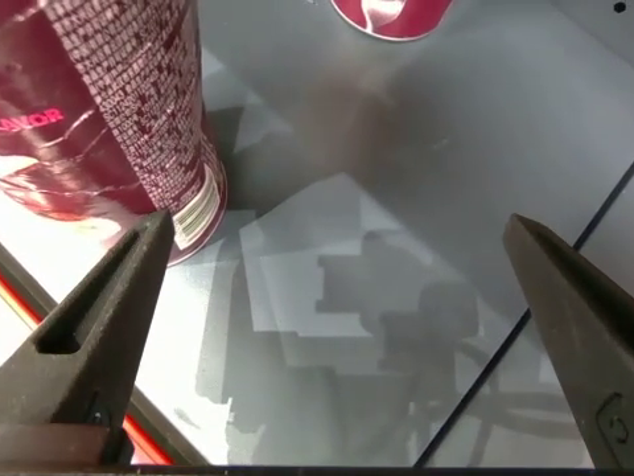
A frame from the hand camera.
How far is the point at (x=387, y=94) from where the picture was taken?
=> 22.7 cm
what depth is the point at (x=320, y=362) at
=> 18.9 cm
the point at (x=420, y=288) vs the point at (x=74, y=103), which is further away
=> the point at (x=420, y=288)
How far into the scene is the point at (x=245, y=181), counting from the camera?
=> 20.6 cm
